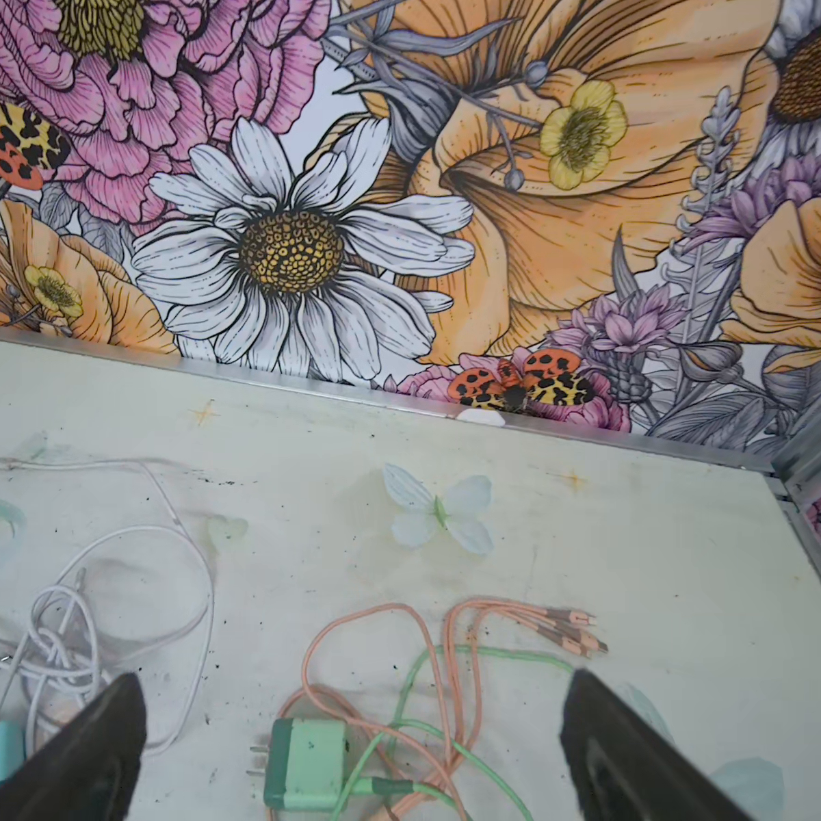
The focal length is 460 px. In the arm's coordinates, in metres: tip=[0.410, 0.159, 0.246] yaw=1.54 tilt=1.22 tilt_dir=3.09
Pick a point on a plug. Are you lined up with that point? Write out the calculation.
Plug: at (308, 754)
Going straight down, the gripper lands at: (329, 820)
Offset right in the picture ≈ -0.014 m
Offset up in the picture ≈ 0.026 m
Picture right, in the arm's axes = (cos(yaw), sin(yaw)) = (cos(1.54), sin(1.54)) = (0.031, 1.000)
Picture up, in the arm's axes = (-sin(yaw), cos(yaw)) = (-1.000, 0.031)
Move = offset right × picture right + offset up × picture up = -0.014 × (0.031, 1.000) + 0.026 × (-1.000, 0.031) = (-0.026, -0.013) m
Target = tip + move = (0.410, 0.159) + (-0.026, -0.013) = (0.384, 0.146) m
Length of the move = √((-0.026)² + (-0.013)²) = 0.029 m
Lined up (within 0.02 m)? 0.029 ≥ 0.02, so no
